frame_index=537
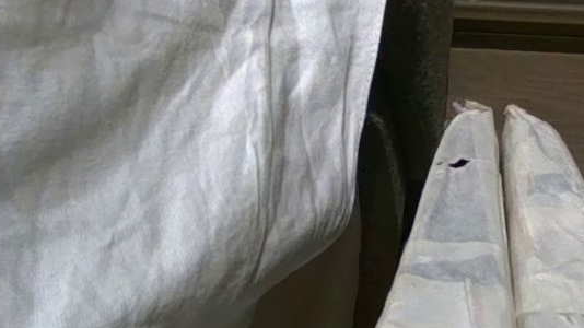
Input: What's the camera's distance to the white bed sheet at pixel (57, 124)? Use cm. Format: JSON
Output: {"answer_cm": 17.4}
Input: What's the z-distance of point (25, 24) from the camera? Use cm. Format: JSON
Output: {"answer_cm": 17.0}
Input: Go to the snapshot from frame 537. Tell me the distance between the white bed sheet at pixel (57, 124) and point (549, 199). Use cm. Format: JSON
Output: {"answer_cm": 11.7}
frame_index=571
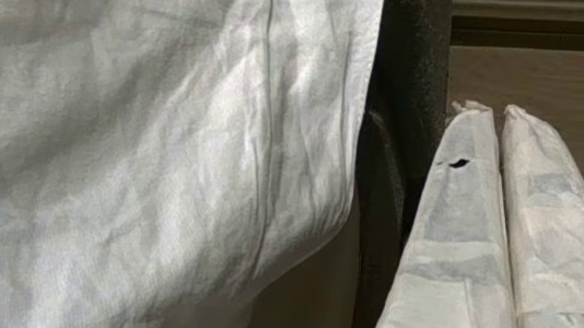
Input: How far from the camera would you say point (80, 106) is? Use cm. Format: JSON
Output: {"answer_cm": 18.0}
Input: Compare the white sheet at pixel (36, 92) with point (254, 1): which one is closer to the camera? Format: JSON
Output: {"answer": "white sheet at pixel (36, 92)"}
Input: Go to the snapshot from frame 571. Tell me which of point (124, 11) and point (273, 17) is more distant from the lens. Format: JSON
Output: {"answer": "point (273, 17)"}
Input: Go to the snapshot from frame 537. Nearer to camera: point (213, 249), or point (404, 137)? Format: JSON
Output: {"answer": "point (213, 249)"}
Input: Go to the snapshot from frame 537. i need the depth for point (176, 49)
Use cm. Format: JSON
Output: {"answer_cm": 20.4}
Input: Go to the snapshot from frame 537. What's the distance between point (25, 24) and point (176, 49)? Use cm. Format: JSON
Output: {"answer_cm": 4.4}
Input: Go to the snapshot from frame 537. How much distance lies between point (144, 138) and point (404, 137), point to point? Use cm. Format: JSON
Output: {"answer_cm": 43.2}
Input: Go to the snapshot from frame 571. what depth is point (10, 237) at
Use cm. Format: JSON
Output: {"answer_cm": 16.5}
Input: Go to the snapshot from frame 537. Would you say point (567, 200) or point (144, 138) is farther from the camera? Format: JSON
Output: {"answer": "point (144, 138)"}
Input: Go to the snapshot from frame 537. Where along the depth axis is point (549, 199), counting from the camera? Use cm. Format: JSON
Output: {"answer_cm": 10.0}
